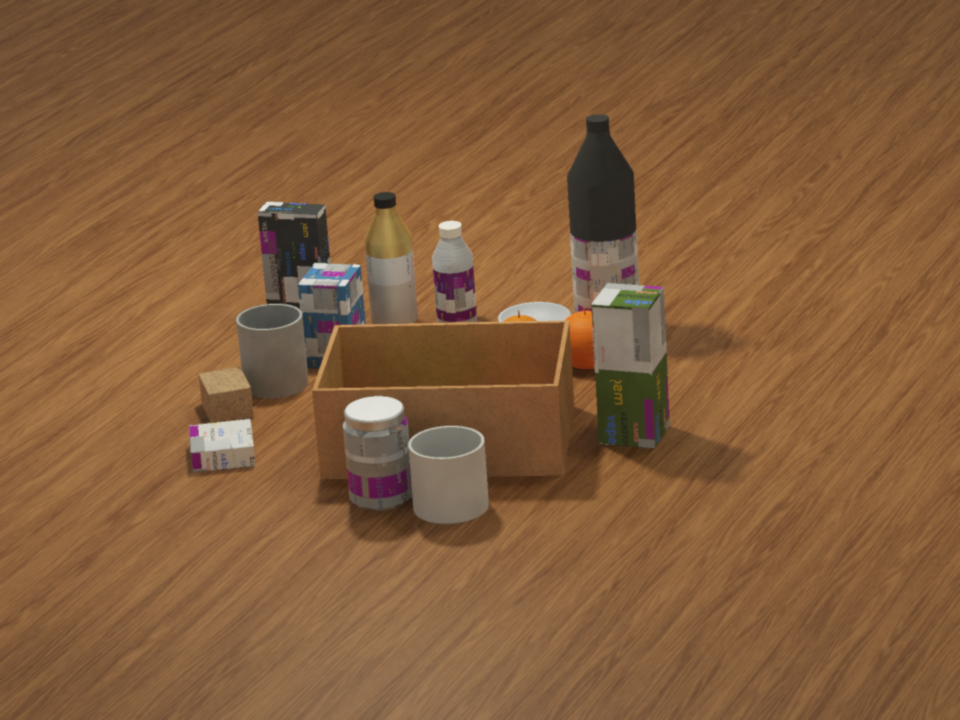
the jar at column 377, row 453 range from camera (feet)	12.0
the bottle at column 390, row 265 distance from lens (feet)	13.5
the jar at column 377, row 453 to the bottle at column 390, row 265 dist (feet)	1.7
